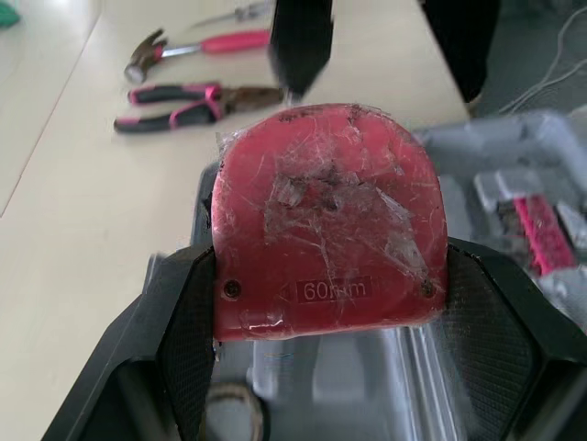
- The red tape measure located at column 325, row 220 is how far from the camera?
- about 8.8 cm
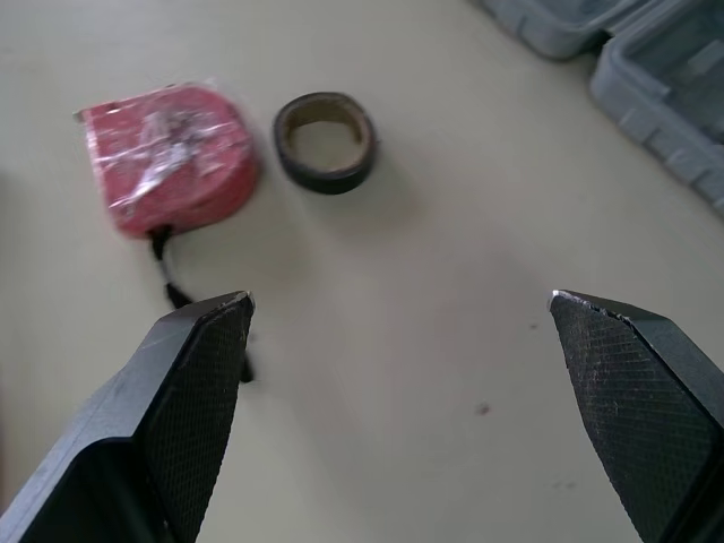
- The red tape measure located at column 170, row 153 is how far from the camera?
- about 16.1 cm
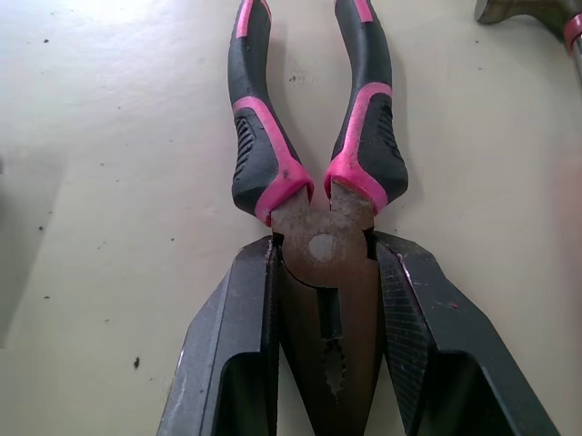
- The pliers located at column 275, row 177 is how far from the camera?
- about 9.4 cm
